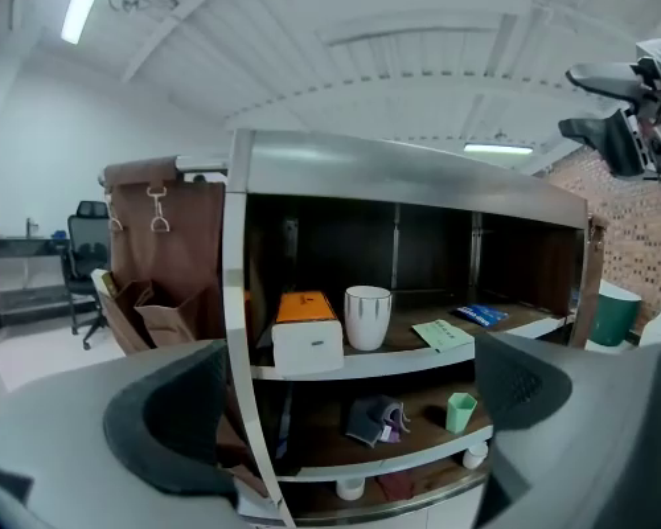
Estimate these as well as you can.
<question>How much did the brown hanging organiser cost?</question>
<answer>I can't tell its price from what I can see.</answer>
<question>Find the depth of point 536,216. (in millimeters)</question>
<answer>236</answer>
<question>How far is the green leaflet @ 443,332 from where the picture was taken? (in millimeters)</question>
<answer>339</answer>
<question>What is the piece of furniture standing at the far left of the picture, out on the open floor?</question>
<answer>It's a dark office chair on a wheeled base.</answer>
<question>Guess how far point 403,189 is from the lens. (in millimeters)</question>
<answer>229</answer>
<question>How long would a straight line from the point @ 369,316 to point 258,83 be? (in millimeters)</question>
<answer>3184</answer>
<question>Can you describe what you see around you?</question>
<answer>I'm facing a metal-framed shelving unit with dark shelves holding a few small household items, and a brown fabric organiser hangs on its left side. Behind it is a bright room with white walls, a pale ceiling with strip lights, and a pegboard-like wall on the right. My two gripper fingers show in the foreground.</answer>
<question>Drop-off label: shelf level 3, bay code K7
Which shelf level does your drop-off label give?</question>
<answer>Shelf level 3.</answer>
